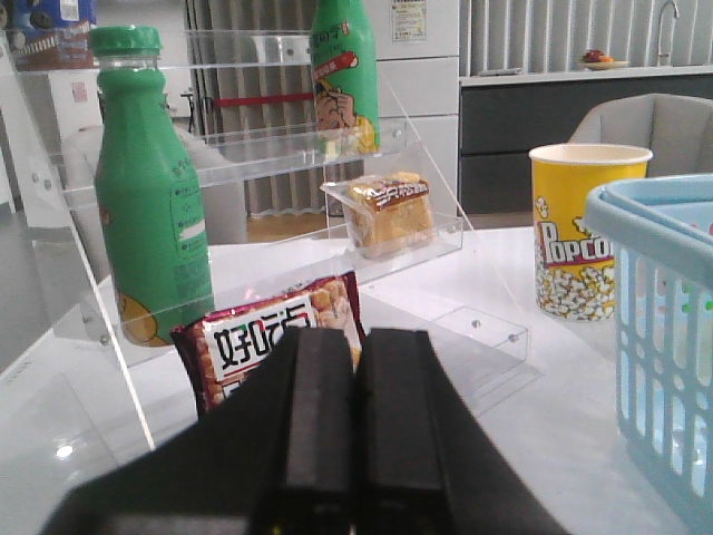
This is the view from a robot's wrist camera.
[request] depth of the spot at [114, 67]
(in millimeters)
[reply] 335
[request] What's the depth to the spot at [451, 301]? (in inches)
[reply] 26.5
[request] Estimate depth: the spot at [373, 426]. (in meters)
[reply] 0.081
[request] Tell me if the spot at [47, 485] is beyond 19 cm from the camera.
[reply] Yes
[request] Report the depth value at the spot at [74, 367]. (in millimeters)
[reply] 562
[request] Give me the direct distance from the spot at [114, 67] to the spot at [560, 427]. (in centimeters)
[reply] 41.1
